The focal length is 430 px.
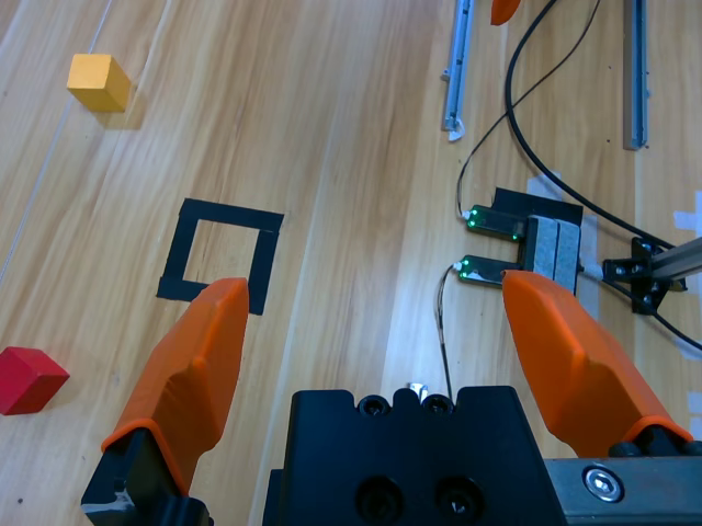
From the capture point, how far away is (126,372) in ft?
1.273

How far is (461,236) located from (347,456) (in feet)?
1.216

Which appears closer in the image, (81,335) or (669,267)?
(669,267)

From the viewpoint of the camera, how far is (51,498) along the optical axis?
36.2 centimetres

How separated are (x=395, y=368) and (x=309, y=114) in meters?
0.275

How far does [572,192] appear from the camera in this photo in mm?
423

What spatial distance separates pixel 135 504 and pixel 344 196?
378 mm

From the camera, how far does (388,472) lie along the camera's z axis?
67 mm

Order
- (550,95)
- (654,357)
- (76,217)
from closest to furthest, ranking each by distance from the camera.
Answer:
1. (654,357)
2. (76,217)
3. (550,95)

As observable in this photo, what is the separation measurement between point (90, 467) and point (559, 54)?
0.621 metres

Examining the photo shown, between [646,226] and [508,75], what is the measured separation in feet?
0.691

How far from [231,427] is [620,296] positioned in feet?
1.230

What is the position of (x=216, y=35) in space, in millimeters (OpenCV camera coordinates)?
(-150, -261, 482)

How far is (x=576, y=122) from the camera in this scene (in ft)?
1.476

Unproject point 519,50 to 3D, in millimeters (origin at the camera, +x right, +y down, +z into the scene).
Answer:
(186, -237, 470)

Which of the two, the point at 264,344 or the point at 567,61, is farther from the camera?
the point at 567,61

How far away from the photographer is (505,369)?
38.6 centimetres

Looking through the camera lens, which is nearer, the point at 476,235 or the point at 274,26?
the point at 476,235

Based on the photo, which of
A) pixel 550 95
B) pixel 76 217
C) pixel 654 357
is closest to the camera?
pixel 654 357

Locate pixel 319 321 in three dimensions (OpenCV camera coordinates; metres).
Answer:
(-0.028, 0.051, 0.399)

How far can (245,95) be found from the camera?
46.2 centimetres

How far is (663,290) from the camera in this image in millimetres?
381

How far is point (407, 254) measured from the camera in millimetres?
415
